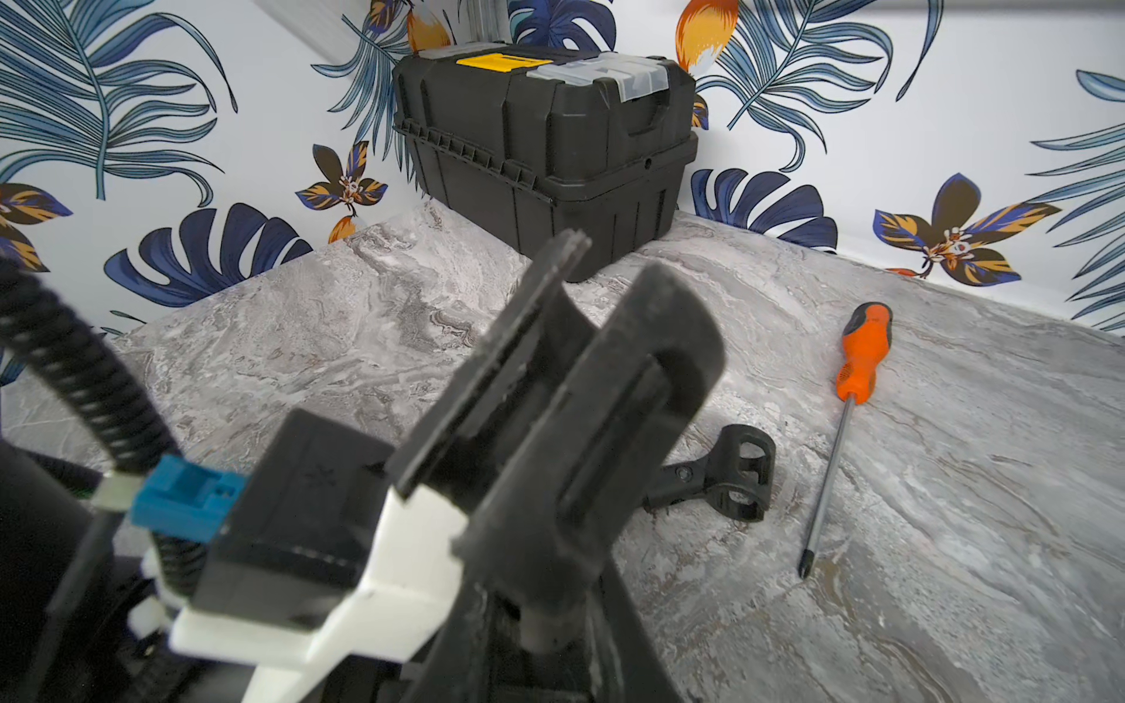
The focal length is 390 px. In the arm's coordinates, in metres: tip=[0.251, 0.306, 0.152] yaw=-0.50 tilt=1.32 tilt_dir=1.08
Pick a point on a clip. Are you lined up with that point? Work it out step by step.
Clip: at (733, 473)
Where the gripper would land if it went straight down: (556, 702)
Offset right in the image ≈ 0.111 m
Offset up in the image ≈ 0.099 m
Image right, in the arm's axes = (cos(yaw), sin(yaw)) = (cos(-0.50), sin(-0.50)) = (0.878, -0.479)
Image up, in the arm's axes = (-sin(yaw), cos(yaw)) = (0.479, 0.878)
Move = offset right × image right + offset up × image up = 0.111 × (0.878, -0.479) + 0.099 × (0.479, 0.878) = (0.145, 0.034) m
Goal = tip + move = (0.251, 0.306) + (0.145, 0.034) = (0.396, 0.340) m
Distance to move = √(0.145² + 0.034²) = 0.149 m
Lined up (within 0.02 m)? 0.149 ≥ 0.02, so no
